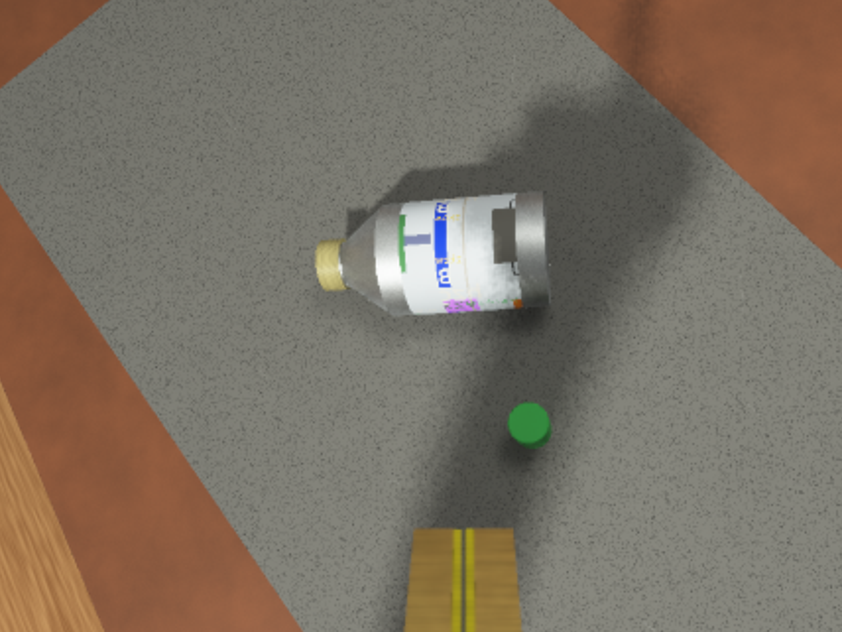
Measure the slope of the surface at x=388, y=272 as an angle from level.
33°
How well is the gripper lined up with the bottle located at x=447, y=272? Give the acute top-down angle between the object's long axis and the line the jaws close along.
1°
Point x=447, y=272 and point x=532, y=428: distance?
0.095m
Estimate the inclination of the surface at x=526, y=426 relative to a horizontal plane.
0°
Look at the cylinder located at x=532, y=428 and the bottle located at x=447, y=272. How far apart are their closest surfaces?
0.055m
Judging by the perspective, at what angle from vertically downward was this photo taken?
20°
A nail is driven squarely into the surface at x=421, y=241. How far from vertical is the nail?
4°
